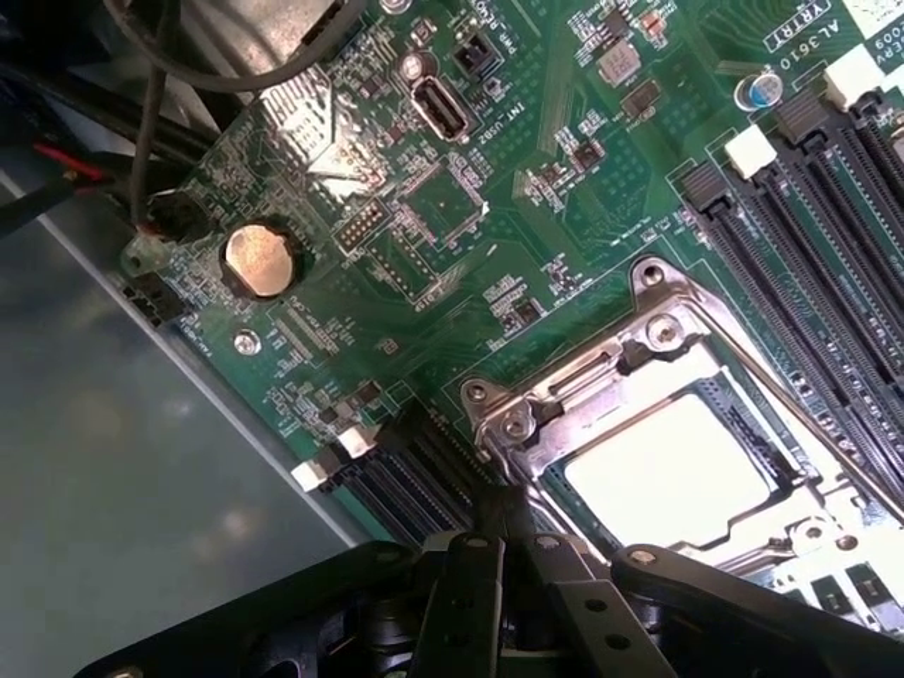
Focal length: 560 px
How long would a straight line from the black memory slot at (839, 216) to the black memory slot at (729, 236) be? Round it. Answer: Somewhere around 0.02 m.
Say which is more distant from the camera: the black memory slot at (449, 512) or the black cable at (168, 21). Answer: That's the black memory slot.
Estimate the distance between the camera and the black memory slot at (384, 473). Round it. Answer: 0.17 m or so.
